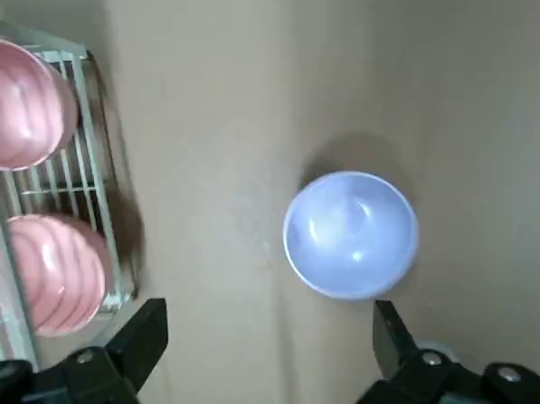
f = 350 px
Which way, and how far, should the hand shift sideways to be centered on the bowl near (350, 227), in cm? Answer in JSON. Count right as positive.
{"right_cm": 7.2}
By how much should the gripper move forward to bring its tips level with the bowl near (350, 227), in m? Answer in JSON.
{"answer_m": 0.246}
